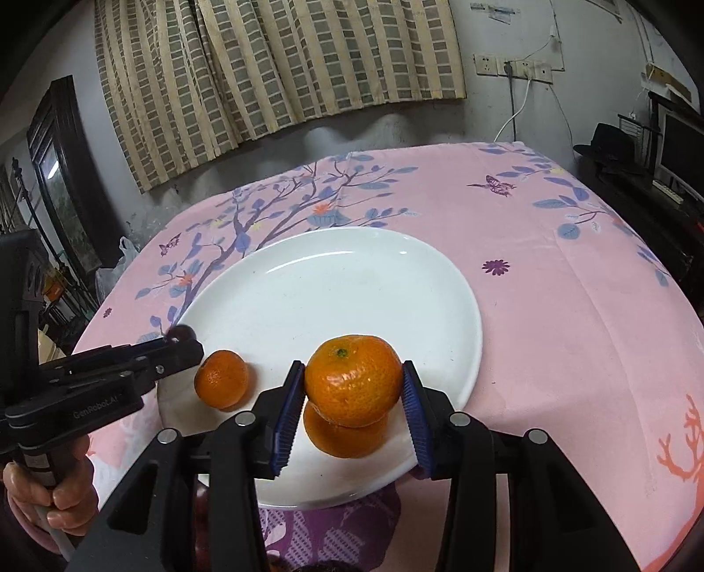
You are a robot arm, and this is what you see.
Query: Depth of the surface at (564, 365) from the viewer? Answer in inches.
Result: Approximately 5.5 in.
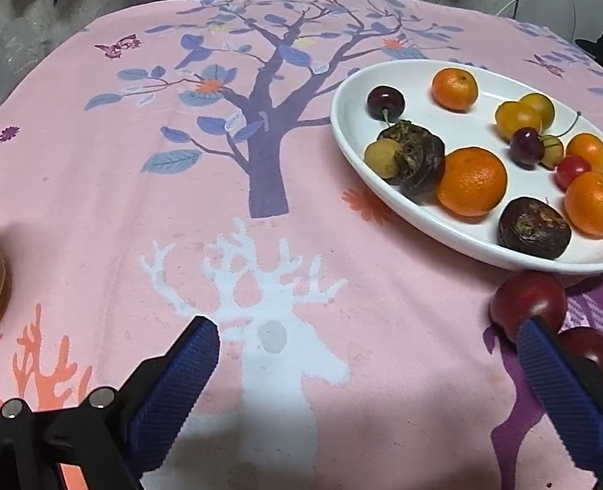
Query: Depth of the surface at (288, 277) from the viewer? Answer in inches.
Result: Approximately 7.3 in.
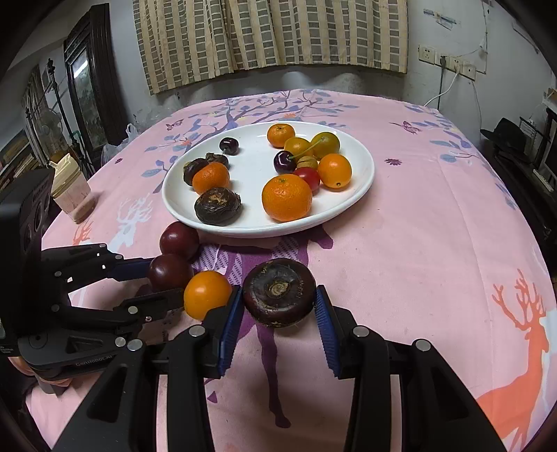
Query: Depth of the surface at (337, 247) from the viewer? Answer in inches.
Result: Approximately 7.2 in.
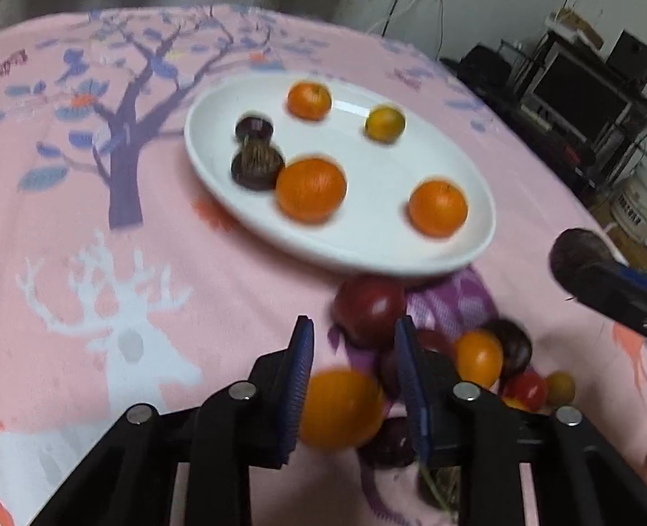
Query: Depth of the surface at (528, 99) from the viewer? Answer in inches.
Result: Approximately 49.5 in.
